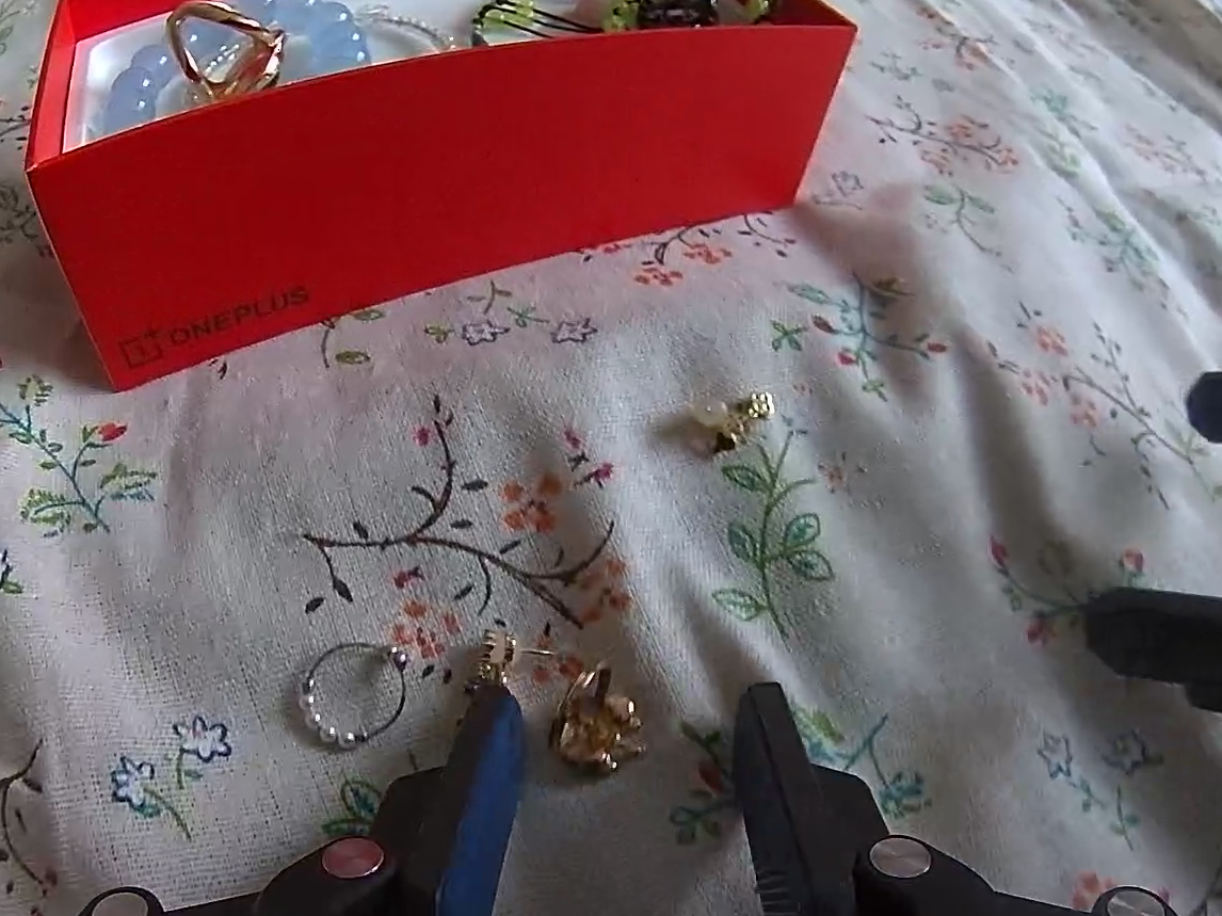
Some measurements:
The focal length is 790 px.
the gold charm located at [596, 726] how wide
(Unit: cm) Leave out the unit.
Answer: 1.4
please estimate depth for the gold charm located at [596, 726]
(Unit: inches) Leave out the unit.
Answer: 4.6
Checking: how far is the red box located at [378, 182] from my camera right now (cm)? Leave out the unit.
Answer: 13.6
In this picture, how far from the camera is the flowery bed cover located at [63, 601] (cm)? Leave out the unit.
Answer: 10.7
